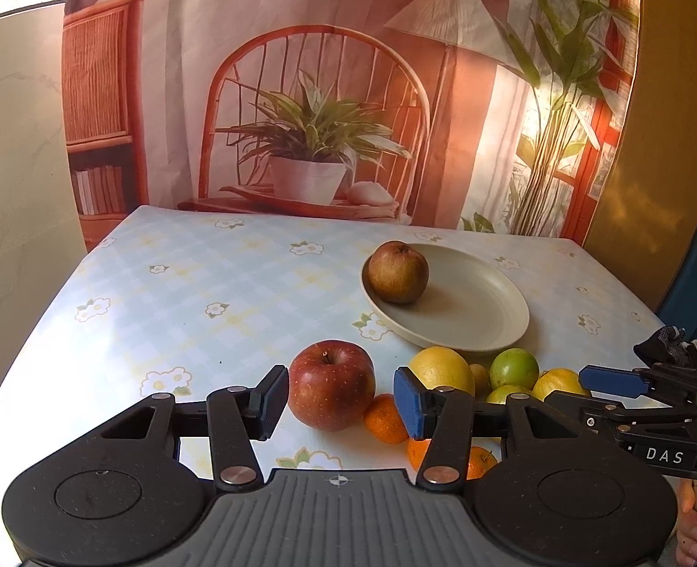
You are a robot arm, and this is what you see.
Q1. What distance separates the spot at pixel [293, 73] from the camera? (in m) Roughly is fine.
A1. Roughly 0.50 meters from the viewpoint.

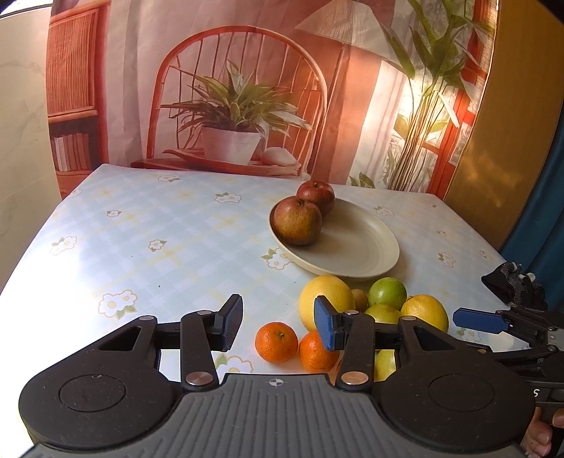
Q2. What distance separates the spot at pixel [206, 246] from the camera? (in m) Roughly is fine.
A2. Roughly 0.33 meters from the viewpoint.

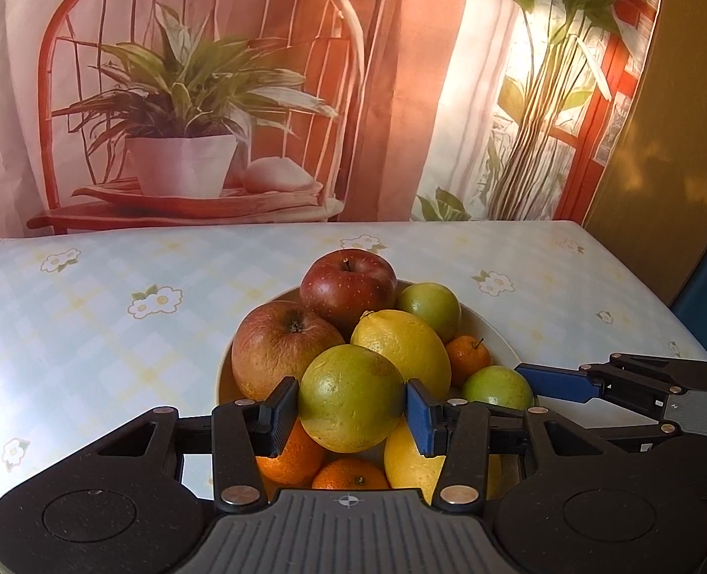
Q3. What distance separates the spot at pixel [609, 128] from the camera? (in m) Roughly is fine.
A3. Roughly 0.50 meters from the viewpoint.

